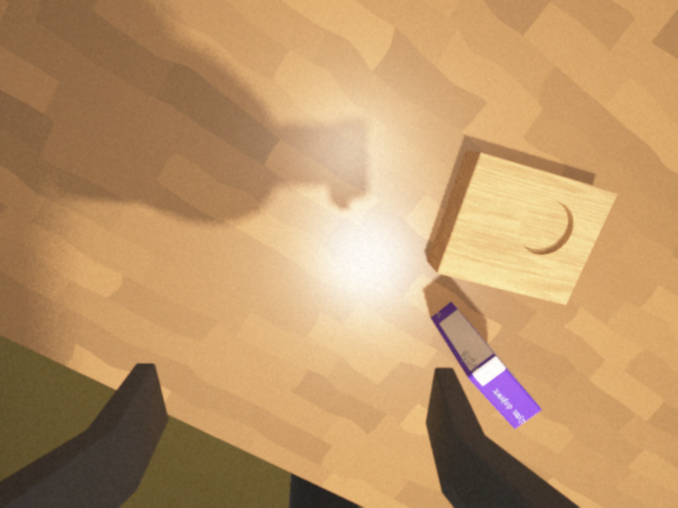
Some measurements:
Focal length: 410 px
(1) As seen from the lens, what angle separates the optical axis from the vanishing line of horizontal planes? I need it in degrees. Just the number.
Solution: 73
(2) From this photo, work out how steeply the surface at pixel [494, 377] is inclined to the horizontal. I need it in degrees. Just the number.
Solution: 0
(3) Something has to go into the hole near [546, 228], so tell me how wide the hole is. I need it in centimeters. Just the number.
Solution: 3
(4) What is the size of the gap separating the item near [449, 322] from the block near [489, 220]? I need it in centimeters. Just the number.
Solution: 2
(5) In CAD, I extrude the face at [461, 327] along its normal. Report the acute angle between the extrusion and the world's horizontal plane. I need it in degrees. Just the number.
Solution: 0
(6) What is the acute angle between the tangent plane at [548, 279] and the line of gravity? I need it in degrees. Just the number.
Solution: 90
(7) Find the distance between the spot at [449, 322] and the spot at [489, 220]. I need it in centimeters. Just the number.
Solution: 6
